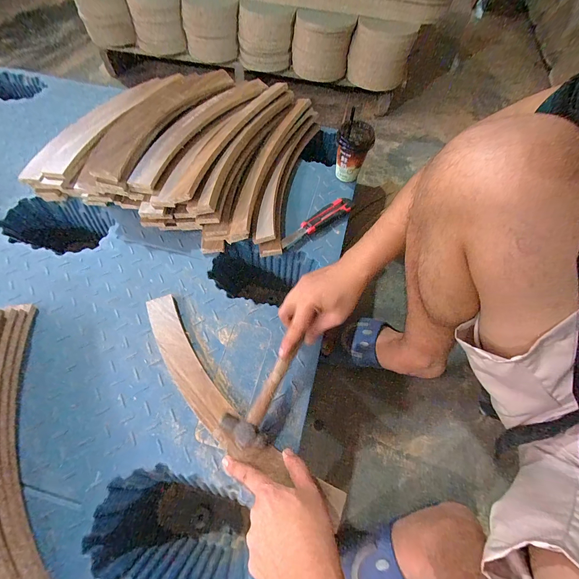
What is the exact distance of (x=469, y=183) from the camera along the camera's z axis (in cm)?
22.6

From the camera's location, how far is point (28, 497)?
416 mm

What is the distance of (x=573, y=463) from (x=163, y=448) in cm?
52.0

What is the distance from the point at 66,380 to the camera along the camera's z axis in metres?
0.482

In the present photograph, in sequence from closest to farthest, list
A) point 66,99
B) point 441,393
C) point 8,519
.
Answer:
point 8,519 → point 441,393 → point 66,99

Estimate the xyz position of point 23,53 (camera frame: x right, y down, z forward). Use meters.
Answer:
(-1.109, -0.990, 1.197)

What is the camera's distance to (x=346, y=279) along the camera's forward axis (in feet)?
1.414

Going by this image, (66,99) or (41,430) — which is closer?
(41,430)

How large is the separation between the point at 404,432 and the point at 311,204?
526 millimetres

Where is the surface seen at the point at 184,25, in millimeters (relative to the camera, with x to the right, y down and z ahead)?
(-330, -836, 884)

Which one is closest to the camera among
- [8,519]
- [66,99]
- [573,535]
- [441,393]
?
[573,535]

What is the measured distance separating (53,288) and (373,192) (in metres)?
0.788

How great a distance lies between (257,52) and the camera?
0.900 meters

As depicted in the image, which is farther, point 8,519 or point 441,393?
point 441,393

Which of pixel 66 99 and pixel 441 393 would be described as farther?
pixel 66 99

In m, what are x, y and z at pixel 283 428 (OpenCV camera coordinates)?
(-0.008, 0.212, 0.452)

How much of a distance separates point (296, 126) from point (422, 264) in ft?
1.818

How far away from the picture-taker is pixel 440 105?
1.034 m

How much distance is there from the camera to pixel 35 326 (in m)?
0.521

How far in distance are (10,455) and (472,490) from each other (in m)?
0.748

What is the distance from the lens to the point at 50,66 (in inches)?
46.61

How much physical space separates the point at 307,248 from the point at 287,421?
32.4 centimetres

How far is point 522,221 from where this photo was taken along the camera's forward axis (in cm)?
21.7
